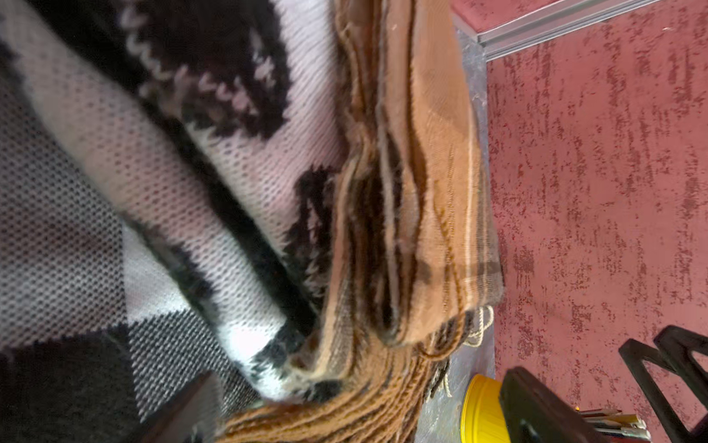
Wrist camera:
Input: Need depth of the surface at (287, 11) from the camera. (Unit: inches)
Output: 4.5
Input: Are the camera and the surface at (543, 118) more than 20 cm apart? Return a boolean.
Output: True
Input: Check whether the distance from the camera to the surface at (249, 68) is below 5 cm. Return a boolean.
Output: False
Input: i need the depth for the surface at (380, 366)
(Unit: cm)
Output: 13.3
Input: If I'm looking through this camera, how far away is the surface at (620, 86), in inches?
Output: 15.1
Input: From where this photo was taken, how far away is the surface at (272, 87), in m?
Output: 0.106
